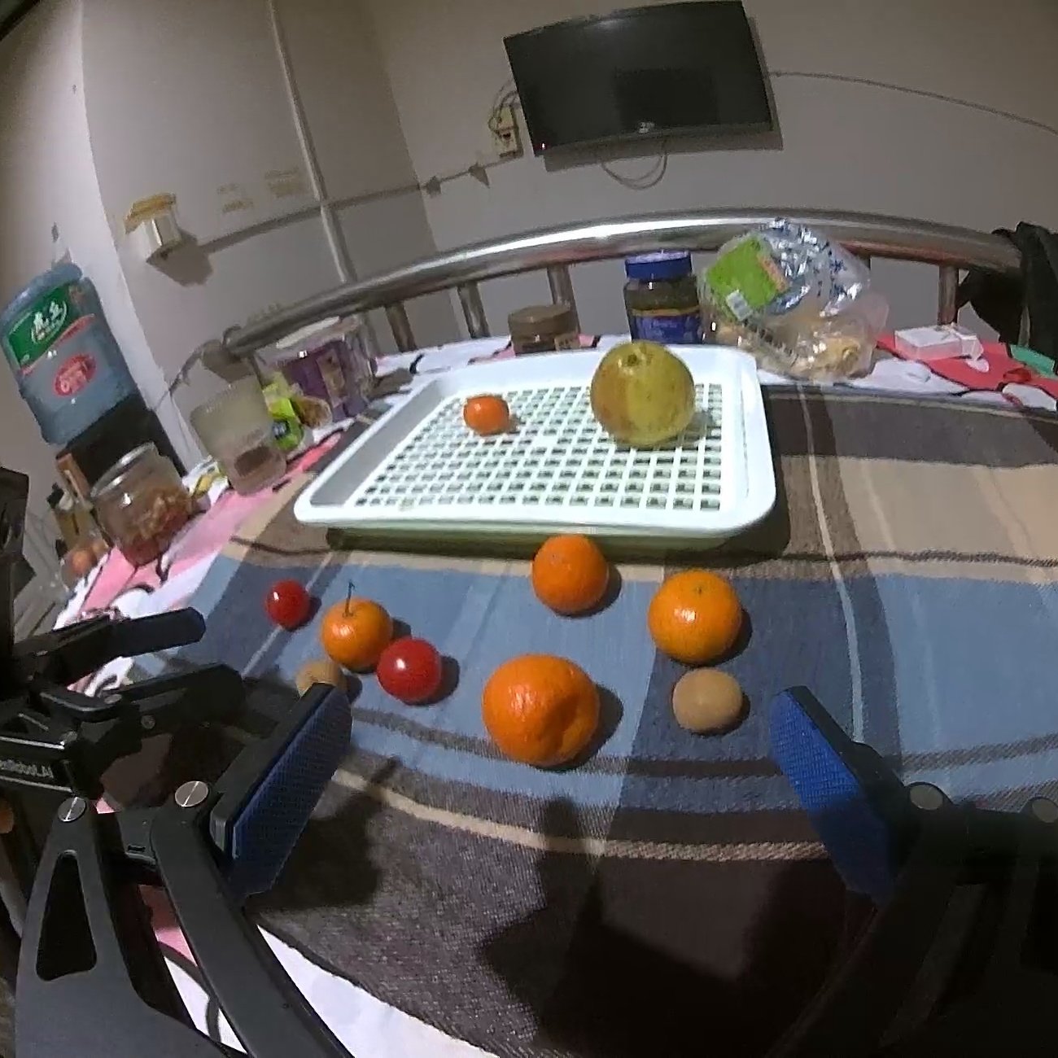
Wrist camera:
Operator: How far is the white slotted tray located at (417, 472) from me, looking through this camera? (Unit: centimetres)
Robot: 38 cm
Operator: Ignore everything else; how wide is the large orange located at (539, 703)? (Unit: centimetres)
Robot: 4 cm
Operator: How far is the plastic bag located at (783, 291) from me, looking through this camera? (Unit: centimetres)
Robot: 38 cm
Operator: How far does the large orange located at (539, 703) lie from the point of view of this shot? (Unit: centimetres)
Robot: 17 cm
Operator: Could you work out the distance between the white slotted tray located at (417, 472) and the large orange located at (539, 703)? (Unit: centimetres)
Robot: 26 cm
